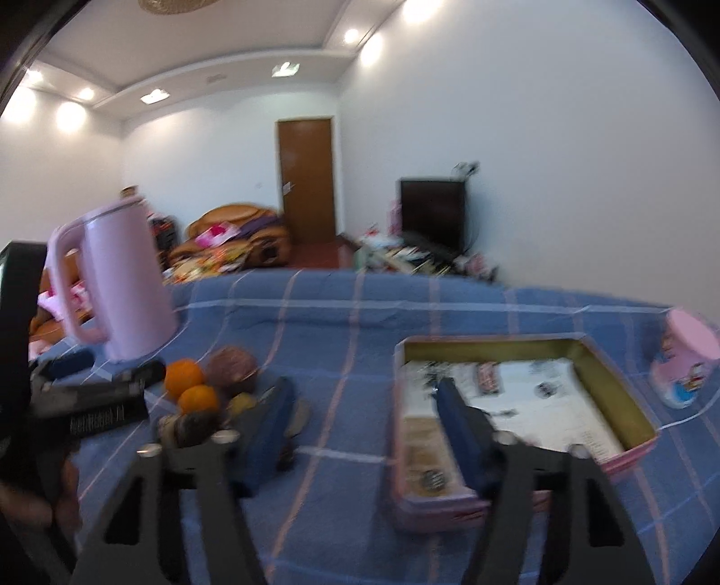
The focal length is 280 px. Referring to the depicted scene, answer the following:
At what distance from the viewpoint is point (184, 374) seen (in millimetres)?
217

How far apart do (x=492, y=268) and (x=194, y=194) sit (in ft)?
13.61

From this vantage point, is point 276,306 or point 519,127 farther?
point 519,127

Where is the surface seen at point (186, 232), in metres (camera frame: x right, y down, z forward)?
(-2.648, -1.163, 3.414)

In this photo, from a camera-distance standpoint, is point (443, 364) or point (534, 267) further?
point (534, 267)

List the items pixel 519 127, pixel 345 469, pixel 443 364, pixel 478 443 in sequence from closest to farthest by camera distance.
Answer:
pixel 478 443, pixel 345 469, pixel 443 364, pixel 519 127

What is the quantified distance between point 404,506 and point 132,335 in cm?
38.3

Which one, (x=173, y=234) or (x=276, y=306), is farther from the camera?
(x=173, y=234)

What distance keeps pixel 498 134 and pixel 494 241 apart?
1.997ft

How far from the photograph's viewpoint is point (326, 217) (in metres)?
4.29

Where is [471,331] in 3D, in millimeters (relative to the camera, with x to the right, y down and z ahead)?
(117, 23, 281)

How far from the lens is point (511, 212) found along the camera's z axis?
121.0 centimetres

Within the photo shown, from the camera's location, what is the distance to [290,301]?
0.33 metres

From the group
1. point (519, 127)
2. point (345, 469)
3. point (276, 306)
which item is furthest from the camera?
point (519, 127)

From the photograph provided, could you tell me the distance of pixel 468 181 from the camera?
1468 millimetres

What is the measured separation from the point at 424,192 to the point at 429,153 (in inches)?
15.54

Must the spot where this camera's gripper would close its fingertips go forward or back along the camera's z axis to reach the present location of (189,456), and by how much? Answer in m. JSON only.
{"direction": "back", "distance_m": 0.069}

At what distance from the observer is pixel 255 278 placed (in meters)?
0.37

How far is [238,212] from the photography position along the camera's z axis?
136.00 inches

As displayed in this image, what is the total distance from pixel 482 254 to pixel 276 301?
145.3 centimetres

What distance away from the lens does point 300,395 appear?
0.797 feet

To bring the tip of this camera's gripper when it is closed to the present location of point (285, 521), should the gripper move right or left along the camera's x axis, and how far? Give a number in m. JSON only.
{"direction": "left", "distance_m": 0.050}

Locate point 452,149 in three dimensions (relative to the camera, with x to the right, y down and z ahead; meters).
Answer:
(0.584, -1.045, 1.517)

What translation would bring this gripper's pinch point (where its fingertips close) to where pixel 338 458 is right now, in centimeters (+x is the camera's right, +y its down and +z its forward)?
(-1.9, 7.2, 5.2)

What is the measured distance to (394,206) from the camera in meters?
2.36

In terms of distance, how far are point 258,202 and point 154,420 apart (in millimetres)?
4244

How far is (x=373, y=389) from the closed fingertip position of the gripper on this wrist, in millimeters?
126
